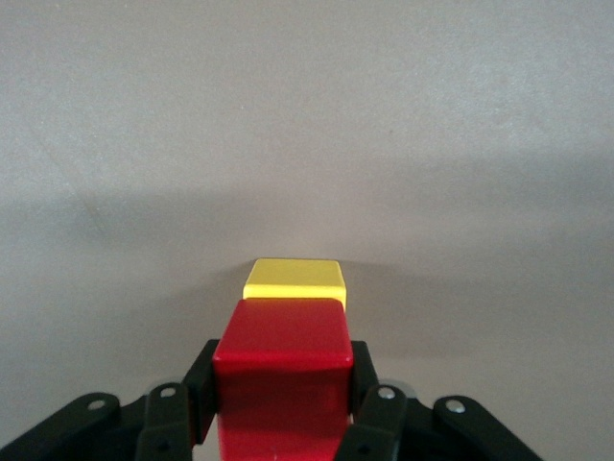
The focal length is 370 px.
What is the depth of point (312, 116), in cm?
21.2
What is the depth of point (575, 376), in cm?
24.1
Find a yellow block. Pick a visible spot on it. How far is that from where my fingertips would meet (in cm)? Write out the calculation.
Where the fingertips would meet: pixel (286, 375), depth: about 16.4 cm
Yellow block: pixel (295, 279), depth: about 18.9 cm
Ahead = object depth - fingertip depth = 18.9 - 16.4 = 2.5 cm
Right of the fingertips: about 0.3 cm
Down from the fingertips: about -3.9 cm
Distance = sqrt(ahead^2 + right^2 + down^2) = sqrt(2.5^2 + 0.3^2 + (-3.9)^2) = 4.6 cm
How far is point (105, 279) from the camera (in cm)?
23.2
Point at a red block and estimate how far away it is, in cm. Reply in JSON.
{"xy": [281, 371], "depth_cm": 13.0}
